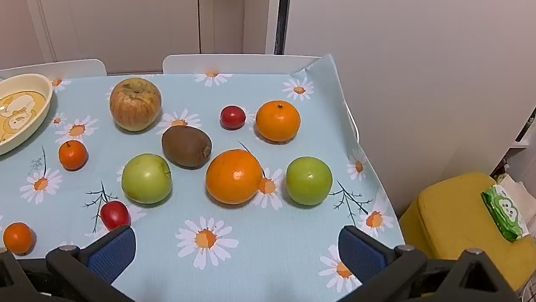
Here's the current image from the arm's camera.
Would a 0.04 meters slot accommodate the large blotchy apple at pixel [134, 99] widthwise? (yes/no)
No.
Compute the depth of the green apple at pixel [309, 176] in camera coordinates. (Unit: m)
0.321
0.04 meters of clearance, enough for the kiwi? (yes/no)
No.
